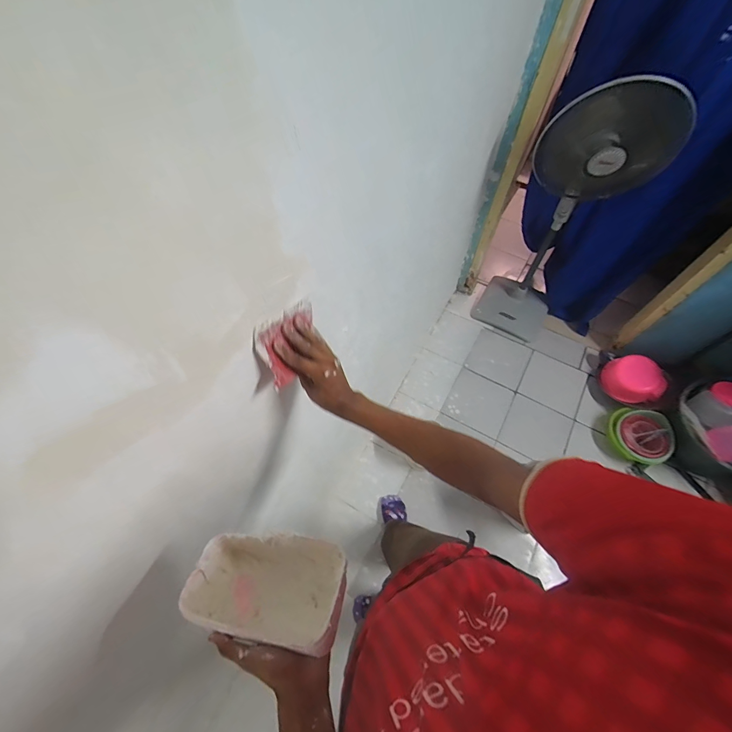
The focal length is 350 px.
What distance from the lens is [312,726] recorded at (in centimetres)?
37.5

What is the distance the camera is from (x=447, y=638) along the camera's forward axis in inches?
13.91

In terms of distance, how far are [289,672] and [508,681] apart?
0.918 feet

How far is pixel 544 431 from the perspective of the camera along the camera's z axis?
67.98 inches

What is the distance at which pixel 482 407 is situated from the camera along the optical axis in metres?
1.761

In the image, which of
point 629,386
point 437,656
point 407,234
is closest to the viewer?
point 437,656

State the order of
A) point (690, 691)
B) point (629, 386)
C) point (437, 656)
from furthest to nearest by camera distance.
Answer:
point (629, 386) → point (437, 656) → point (690, 691)

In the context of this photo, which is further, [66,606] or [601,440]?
[601,440]

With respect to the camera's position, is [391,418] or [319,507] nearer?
[391,418]

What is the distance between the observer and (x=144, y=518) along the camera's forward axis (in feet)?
1.520

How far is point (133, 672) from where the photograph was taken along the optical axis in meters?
1.081

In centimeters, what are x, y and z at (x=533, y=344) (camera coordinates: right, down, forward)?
(92.3, -11.7, 194.4)

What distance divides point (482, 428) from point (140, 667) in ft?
5.064

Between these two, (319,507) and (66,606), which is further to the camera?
(319,507)

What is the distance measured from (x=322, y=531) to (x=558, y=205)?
1.699 metres

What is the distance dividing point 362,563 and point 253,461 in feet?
3.293

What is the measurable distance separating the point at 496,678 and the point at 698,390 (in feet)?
5.828

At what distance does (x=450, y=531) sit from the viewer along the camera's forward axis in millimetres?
1416

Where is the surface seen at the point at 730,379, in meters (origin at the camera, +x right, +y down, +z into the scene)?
(1.514, 0.057, 1.471)

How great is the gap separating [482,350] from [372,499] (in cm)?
98.0

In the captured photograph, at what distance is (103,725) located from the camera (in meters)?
0.989

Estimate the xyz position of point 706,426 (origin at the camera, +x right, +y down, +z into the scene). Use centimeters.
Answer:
(142.6, 25.4, 147.9)

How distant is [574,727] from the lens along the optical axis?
0.182m
